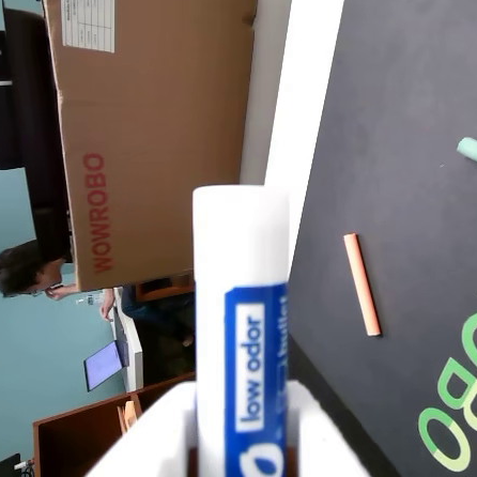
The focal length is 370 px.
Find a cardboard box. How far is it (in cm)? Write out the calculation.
Position in the image: (153, 104)
Endpoints: (60, 127), (243, 127)
Apparent size = 243 - 60 = 183 px
Physical size ≈ 22.0 cm
Depth = focal length * physical size / apparent size = 370 * 22.0 / 183 = 44.5 cm
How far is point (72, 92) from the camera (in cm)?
40.0
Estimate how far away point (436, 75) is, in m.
0.229
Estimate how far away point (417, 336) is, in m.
0.264
